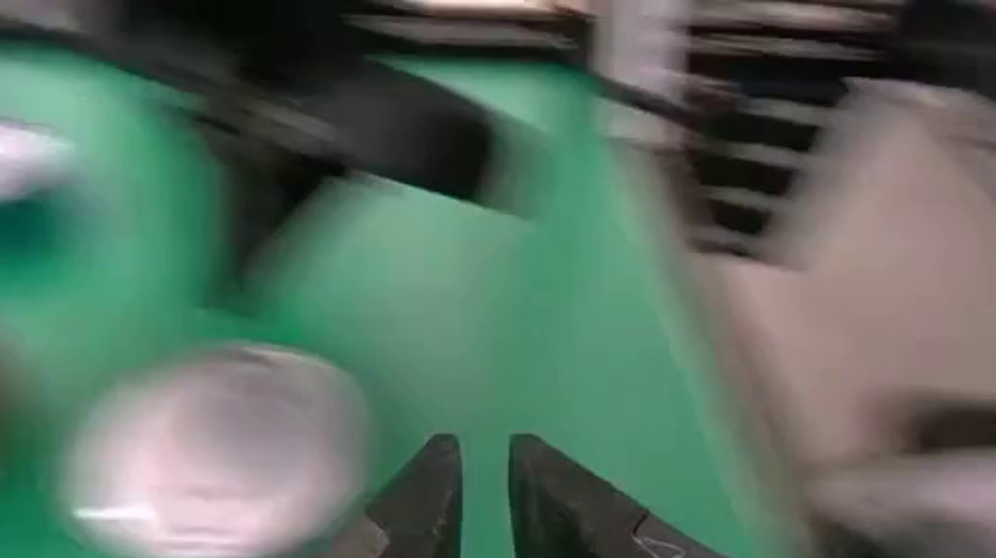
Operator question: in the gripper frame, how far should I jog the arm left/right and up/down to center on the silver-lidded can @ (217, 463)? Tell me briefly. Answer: Move 8.7 cm to the left and 6.0 cm down.
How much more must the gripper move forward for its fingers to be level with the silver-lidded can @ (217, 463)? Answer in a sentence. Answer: Along the tool axis, the silver-lidded can @ (217, 463) sits beyond the tool tip by 10.1 cm.
